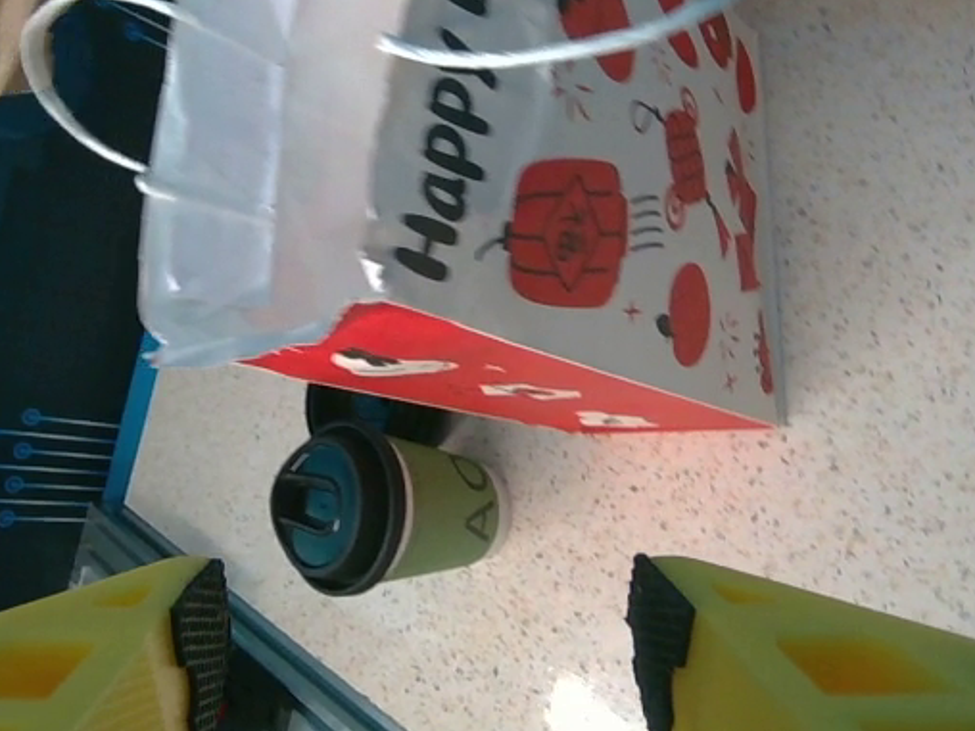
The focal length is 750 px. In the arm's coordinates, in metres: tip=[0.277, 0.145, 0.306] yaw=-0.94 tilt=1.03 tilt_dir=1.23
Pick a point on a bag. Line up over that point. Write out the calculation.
Bag: pixel (486, 200)
Where the gripper would land: (936, 568)
Error right in the image ≈ -0.040 m
Error up in the image ≈ 0.092 m
Image right, in the arm's axes = (cos(yaw), sin(yaw)) = (cos(-0.94), sin(-0.94)) = (0.590, -0.808)
Image up, in the arm's axes = (-sin(yaw), cos(yaw)) = (0.808, 0.590)
Move = error right × image right + error up × image up = -0.040 × (0.590, -0.808) + 0.092 × (0.808, 0.590) = (0.051, 0.087) m
Target = tip + move = (0.277, 0.145) + (0.051, 0.087) = (0.328, 0.232) m
Length of the move = √(0.051² + 0.087²) = 0.101 m
Lined up to begin with (within 0.02 m)? 0.101 ≥ 0.02, so no
